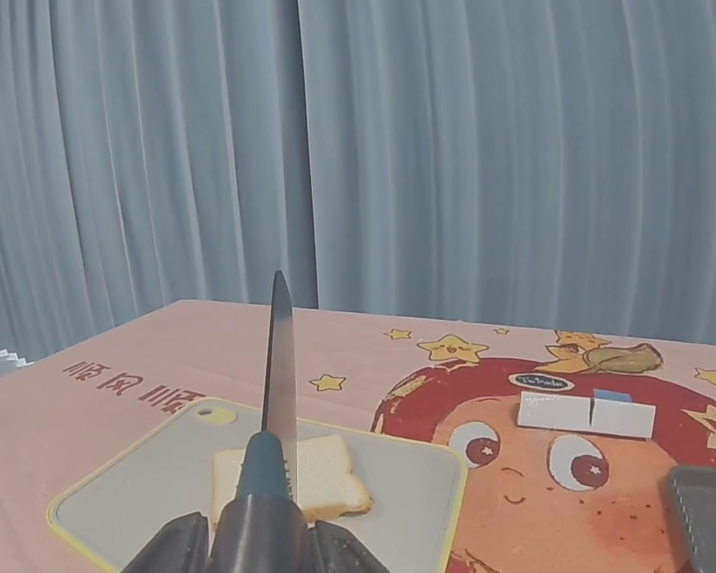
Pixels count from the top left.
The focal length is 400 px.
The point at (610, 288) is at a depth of 94.6 centimetres.
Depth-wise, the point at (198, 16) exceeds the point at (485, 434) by 77.0 centimetres.
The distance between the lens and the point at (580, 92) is 86.2 centimetres.
